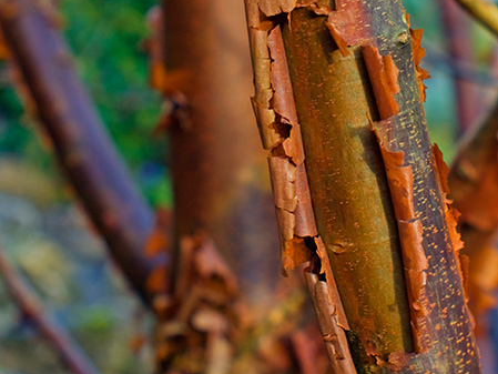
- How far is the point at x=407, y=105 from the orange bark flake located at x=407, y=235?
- 7.4 cm
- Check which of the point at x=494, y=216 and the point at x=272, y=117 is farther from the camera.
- the point at x=494, y=216
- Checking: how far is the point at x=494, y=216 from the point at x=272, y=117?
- 48.5 cm
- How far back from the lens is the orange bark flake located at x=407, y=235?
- 58.6 cm
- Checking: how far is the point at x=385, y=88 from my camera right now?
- 58.0 cm
